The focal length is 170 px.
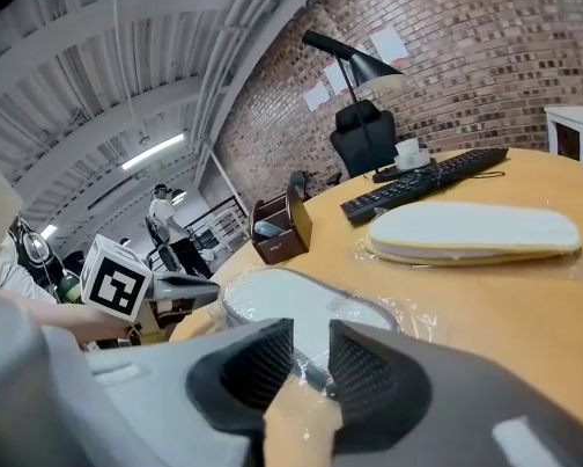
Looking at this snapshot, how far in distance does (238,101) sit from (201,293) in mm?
3236

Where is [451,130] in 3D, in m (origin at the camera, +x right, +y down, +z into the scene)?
(1.208, -0.805, 0.900)

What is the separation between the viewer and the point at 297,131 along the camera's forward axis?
2059 mm

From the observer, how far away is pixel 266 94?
199.9 cm

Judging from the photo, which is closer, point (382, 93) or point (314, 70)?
point (382, 93)

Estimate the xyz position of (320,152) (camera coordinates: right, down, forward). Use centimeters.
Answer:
(35.1, -100.2, 201.5)

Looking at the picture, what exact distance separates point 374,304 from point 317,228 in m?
0.297

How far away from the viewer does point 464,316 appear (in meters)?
0.100

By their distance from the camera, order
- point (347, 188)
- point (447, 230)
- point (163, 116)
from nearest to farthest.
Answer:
point (447, 230) < point (347, 188) < point (163, 116)

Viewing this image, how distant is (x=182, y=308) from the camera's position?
233 mm

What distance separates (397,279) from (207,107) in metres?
3.627

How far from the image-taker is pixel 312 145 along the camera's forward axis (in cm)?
203.2

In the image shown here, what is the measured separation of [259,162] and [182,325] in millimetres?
3159

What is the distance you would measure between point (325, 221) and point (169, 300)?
370mm

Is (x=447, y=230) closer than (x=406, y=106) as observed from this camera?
Yes

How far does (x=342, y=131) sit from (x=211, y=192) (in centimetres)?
481.3

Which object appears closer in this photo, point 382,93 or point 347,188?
point 347,188

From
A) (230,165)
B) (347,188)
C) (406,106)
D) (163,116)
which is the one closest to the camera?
(347,188)

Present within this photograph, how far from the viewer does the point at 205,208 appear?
5.091 meters

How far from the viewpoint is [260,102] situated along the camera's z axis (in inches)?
84.93

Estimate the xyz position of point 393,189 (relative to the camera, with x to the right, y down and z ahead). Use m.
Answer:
(0.218, -0.096, 0.331)

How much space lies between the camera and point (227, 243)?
13.149ft

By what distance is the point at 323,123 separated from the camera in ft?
5.693
